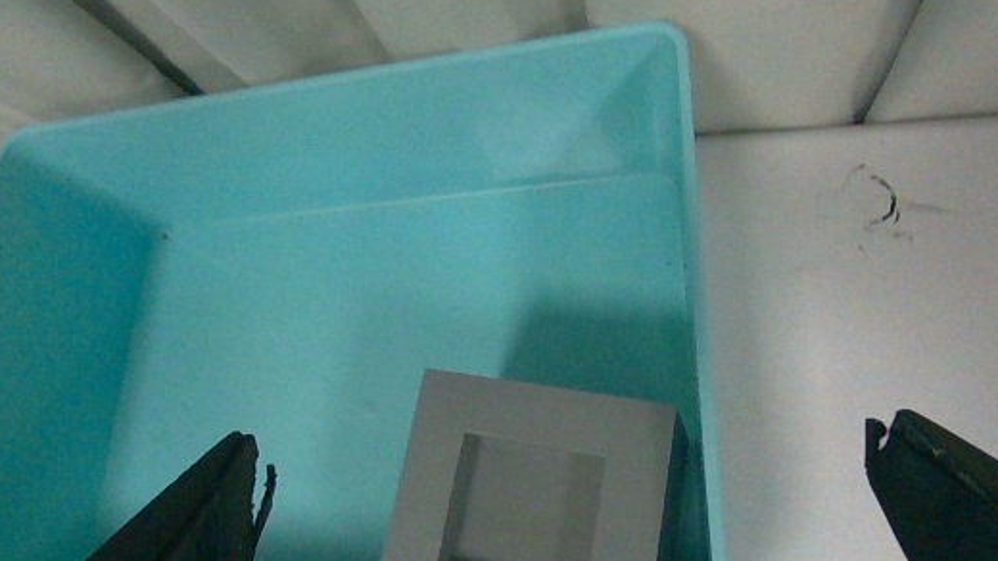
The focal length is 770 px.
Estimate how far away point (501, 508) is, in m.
0.26
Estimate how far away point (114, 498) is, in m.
0.39
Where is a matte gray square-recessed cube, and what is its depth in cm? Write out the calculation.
Position in the image: (521, 554)
Endpoints: (396, 500), (656, 557)
Span in the image = sqrt((656 - 396)^2 + (557 - 500)^2) = 266 px
Actual span ≈ 8.9 cm
Depth = focal length * actual span / span in the image = 770 * 8.9 / 266 = 25.8 cm
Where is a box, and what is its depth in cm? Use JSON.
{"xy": [256, 262], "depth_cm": 42.0}
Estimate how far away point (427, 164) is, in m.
0.37
